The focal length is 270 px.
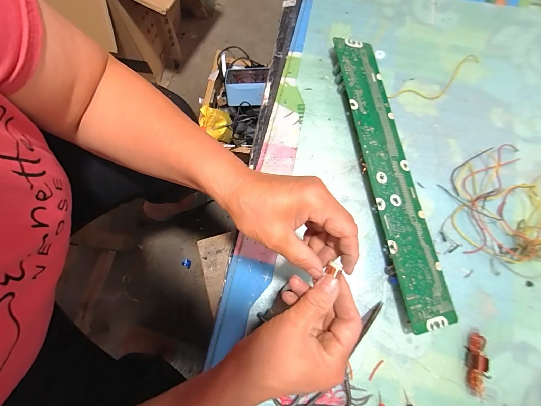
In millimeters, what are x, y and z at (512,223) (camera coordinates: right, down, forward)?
(388, 34, 439)

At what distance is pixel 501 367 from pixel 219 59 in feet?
2.770

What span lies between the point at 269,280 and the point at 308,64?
41.0 cm

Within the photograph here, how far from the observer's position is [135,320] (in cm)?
66.6

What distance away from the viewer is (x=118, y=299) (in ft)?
2.258

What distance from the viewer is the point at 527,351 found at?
0.391 metres

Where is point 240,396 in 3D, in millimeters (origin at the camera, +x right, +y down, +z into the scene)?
(-23, 144, 203)

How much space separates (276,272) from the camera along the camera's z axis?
428mm

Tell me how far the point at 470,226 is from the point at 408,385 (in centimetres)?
25.8

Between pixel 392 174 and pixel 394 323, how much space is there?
9.10 inches

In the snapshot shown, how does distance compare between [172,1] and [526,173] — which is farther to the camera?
[172,1]

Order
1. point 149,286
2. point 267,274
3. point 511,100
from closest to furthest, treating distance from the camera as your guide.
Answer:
point 267,274 < point 511,100 < point 149,286

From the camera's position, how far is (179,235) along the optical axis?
2.407 feet

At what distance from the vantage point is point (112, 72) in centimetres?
28.0

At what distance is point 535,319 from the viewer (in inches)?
15.81

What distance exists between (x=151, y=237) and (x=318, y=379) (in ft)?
2.094

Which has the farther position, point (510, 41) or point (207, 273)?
point (510, 41)

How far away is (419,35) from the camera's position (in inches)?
21.42

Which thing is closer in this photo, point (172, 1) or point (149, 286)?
point (172, 1)

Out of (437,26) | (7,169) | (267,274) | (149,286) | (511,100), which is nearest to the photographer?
(7,169)

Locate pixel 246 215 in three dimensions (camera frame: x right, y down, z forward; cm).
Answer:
(-2.0, 1.1, 23.2)

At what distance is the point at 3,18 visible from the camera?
0.178 m

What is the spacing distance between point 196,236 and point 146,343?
0.271 metres
